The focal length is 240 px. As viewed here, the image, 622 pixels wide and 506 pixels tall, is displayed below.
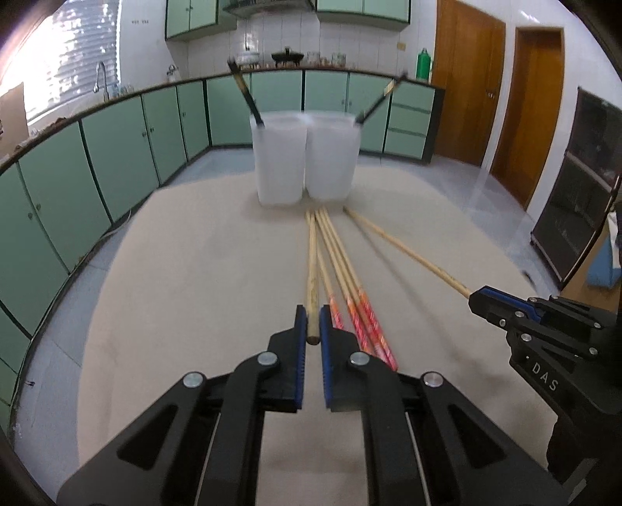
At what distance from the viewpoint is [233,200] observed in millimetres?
350

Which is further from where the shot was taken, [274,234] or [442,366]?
[274,234]

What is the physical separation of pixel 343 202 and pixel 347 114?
181.2 centimetres

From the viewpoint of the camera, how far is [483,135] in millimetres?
2029

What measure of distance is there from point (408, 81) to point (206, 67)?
2.175 m

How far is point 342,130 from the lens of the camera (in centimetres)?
27.3

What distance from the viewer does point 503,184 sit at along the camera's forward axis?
6.492ft

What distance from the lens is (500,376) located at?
0.499 ft

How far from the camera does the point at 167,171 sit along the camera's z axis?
4.882 feet

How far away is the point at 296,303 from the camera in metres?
0.219

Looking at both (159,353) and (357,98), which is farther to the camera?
(357,98)

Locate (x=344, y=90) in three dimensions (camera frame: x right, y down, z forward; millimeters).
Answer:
(258, -1356, 1616)

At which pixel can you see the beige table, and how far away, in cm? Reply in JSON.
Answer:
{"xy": [186, 280], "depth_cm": 23.2}

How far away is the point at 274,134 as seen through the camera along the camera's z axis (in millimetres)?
259

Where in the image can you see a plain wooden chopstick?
(311,268)

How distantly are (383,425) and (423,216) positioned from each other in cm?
34.6

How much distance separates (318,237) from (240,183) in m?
0.199

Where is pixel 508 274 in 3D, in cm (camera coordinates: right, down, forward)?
(27.6, 2.7, 25.2)

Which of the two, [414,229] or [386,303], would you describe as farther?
[414,229]
